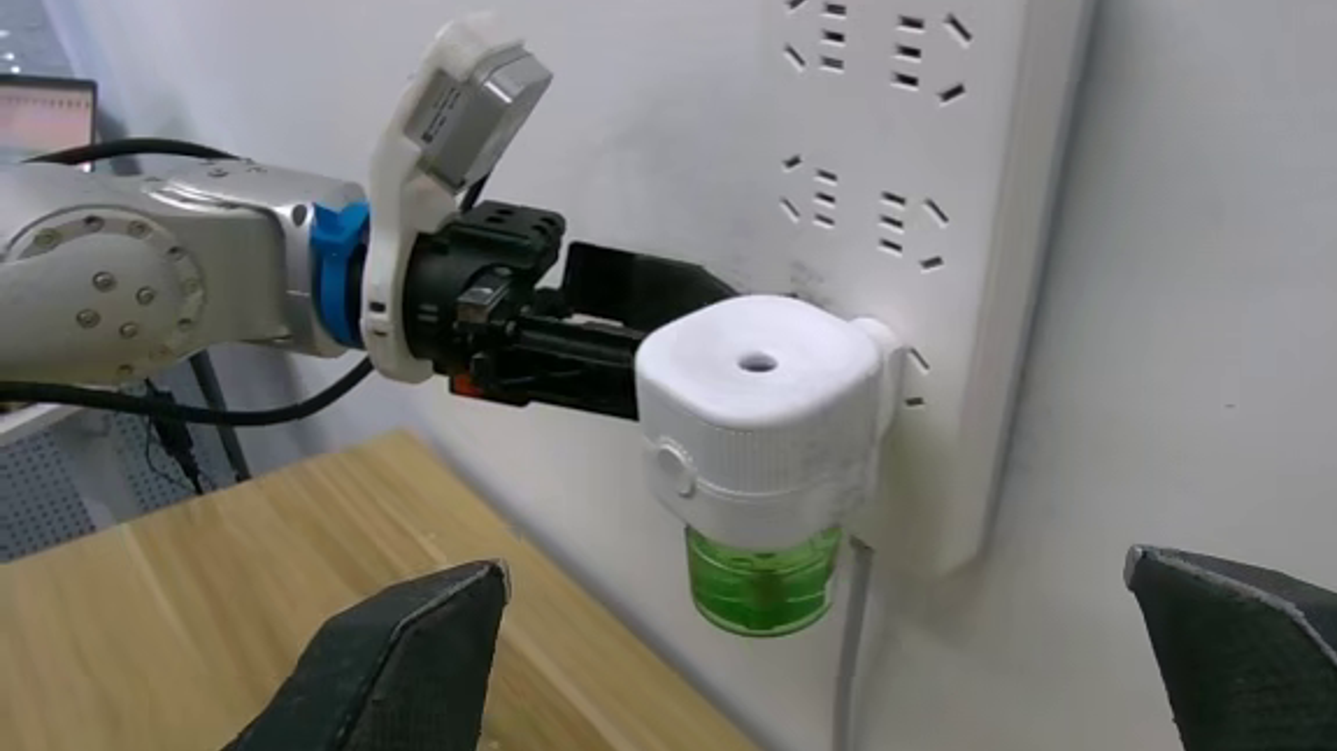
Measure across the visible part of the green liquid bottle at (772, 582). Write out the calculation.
Real span ≈ 3.6 cm
Endpoints: (691, 582), (831, 582)
Apparent span = 831 − 691 = 140 px
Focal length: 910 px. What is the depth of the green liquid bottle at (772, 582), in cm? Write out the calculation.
Depth = focal length × real span / apparent span = 910 × 3.6 / 140 = 23.4 cm
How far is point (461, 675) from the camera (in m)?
0.089
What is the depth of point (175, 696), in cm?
47.9
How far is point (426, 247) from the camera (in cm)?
26.4
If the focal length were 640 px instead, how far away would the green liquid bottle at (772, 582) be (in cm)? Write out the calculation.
Depth = focal length × real span / apparent span = 640 × 3.6 / 140 = 16.5 cm
